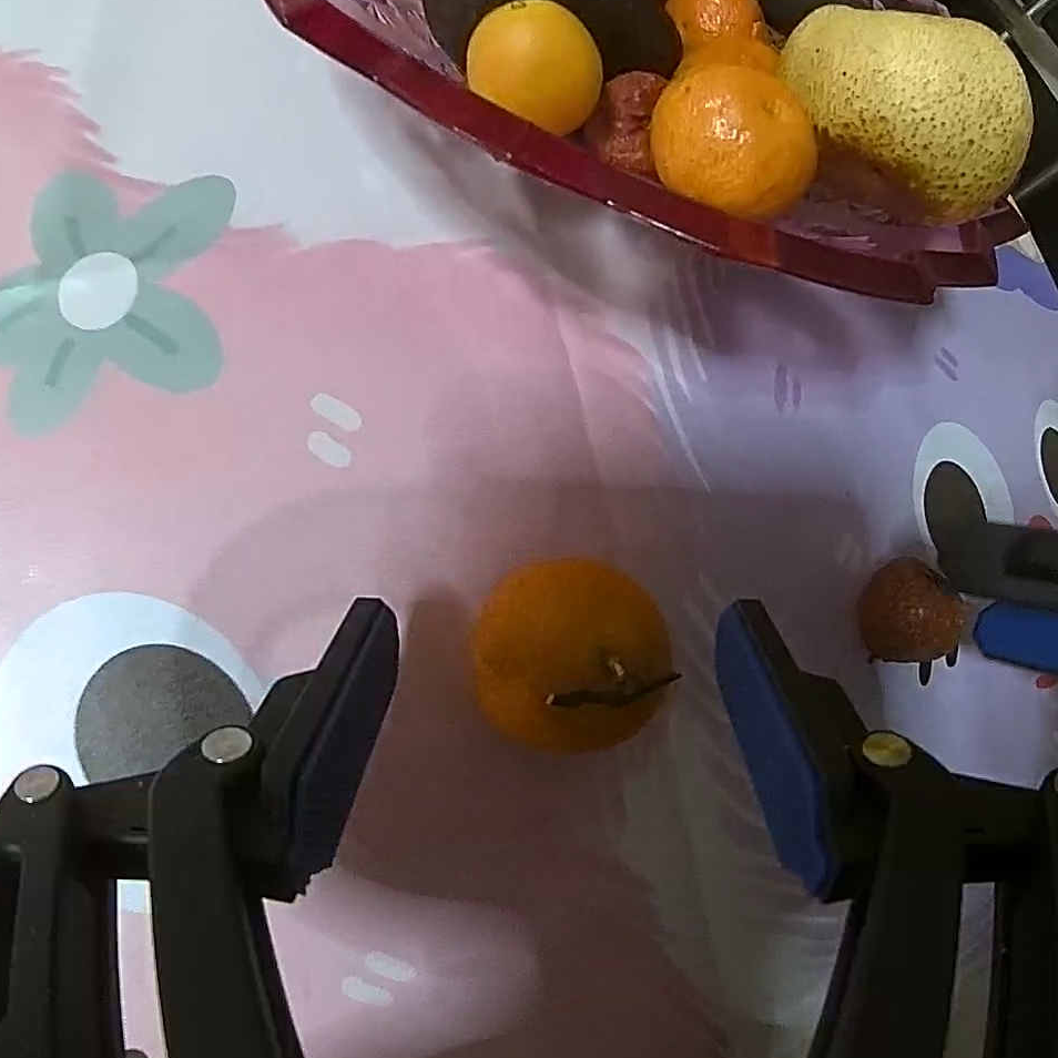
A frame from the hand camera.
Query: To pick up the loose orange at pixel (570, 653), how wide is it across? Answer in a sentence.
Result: Edge to edge, the loose orange at pixel (570, 653) spans 4 centimeters.
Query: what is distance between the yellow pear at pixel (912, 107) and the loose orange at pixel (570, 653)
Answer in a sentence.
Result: Measured in 3D, the distance from the yellow pear at pixel (912, 107) to the loose orange at pixel (570, 653) is 14 centimeters.
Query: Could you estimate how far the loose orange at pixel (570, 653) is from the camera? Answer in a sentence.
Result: The depth at the loose orange at pixel (570, 653) is 12 centimeters.
